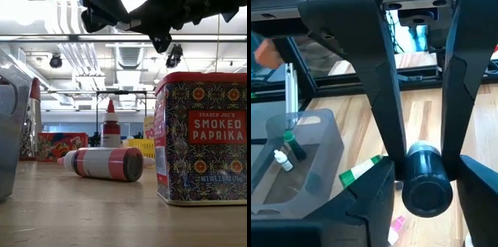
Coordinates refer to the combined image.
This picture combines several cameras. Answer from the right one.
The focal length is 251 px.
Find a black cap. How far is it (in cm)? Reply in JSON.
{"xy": [427, 191], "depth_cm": 9.3}
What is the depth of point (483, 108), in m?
0.501
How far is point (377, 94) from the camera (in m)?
0.101
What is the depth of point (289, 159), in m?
0.493
